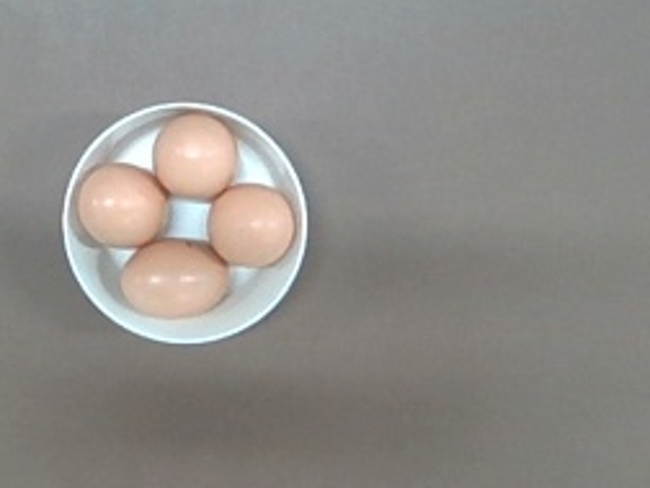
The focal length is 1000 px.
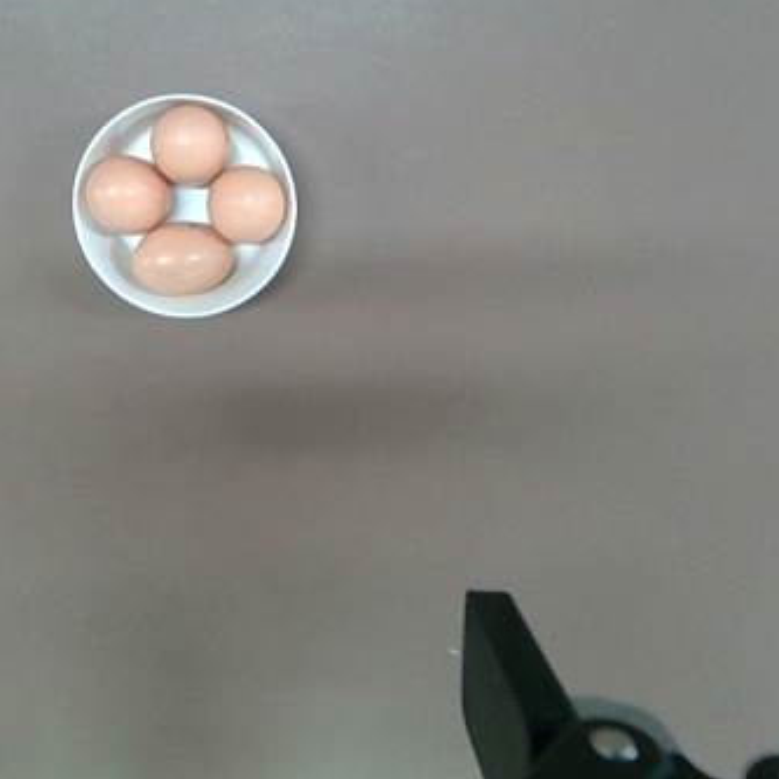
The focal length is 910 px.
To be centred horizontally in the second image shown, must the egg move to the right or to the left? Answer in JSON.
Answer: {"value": "right"}
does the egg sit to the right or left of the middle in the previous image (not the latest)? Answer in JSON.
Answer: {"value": "left"}
